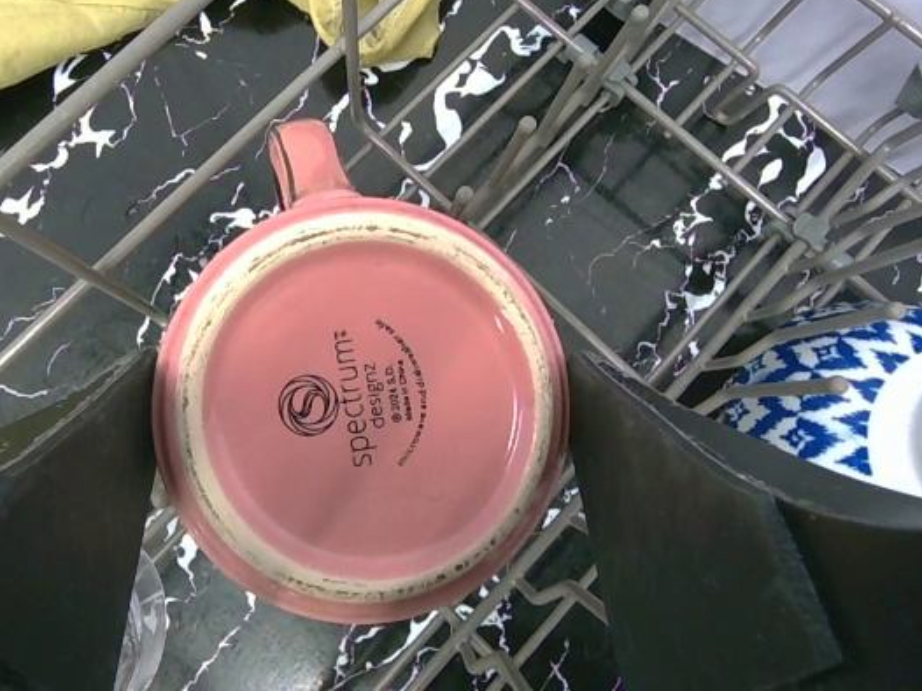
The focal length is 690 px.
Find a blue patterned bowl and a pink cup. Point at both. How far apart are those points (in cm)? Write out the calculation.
Blue patterned bowl: at (865, 435), depth ≈ 20.4 cm
Pink cup: at (361, 376), depth ≈ 13.7 cm
Difference in the image plane ≈ 15.3 cm
Depth difference = 20.4 - 13.7 = 6.7 cm
Total distance = √(difference in the image plane² + depth difference²) = √(15.3² + 6.7²) = 16.7 cm
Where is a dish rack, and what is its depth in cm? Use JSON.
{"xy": [817, 251], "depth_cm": 26.1}
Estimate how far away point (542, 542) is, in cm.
27.1
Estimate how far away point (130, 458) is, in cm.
12.0
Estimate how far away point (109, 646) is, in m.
0.110
